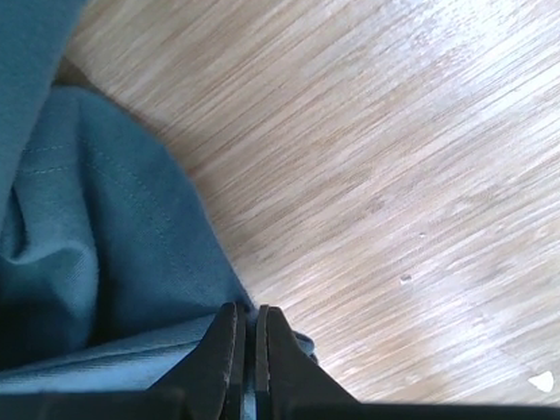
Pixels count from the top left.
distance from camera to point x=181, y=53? The depth of point x=181, y=53 is 6.0 inches.
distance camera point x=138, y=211 From the lens, point x=138, y=211 is about 6.2 inches away.
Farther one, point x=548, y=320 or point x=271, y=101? Depth comparison of point x=548, y=320 and point x=271, y=101: the farther is point x=548, y=320.
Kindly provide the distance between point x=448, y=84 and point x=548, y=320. The distance from point x=448, y=84 to point x=548, y=320 is 4.4 inches.
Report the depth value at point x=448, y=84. From the viewpoint of this photo, point x=448, y=84 is 6.2 inches away.
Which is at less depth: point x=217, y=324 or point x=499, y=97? The nearer to the camera, of point x=217, y=324 and point x=499, y=97, is point x=217, y=324.
